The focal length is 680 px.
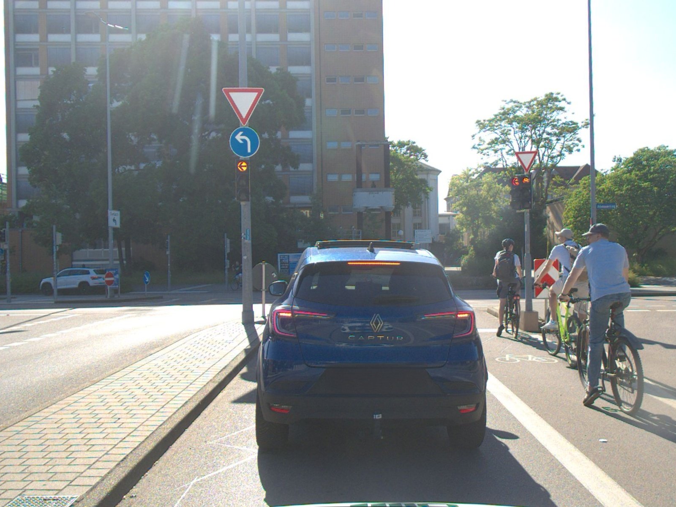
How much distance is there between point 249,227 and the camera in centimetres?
5597

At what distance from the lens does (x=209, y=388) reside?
7223mm

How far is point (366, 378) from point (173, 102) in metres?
48.9

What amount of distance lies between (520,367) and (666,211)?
35.9 m

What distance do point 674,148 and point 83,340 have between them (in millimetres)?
44204

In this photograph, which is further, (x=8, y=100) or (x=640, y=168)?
(x=8, y=100)

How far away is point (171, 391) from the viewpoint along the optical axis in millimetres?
6981

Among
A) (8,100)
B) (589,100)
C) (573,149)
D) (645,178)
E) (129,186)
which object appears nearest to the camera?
(589,100)

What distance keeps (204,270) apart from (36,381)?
161ft

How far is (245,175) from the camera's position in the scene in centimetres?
5442

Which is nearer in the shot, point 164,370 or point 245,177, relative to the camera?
point 164,370

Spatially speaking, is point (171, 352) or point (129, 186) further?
point (129, 186)

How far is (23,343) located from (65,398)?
706 cm

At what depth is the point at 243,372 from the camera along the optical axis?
8773 millimetres

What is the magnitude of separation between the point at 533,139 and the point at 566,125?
3.30 meters

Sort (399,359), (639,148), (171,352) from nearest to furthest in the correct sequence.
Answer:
(399,359), (171,352), (639,148)

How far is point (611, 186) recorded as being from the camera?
4325 cm

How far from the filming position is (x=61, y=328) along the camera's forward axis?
1605 cm

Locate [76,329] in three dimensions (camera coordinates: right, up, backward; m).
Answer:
(-5.77, -1.61, -15.37)

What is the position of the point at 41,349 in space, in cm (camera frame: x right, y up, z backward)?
(-502, -156, -1181)

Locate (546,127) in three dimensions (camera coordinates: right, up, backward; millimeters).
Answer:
(21727, 12489, -70250)

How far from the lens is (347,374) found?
499 cm

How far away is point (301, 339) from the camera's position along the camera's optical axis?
4.93m
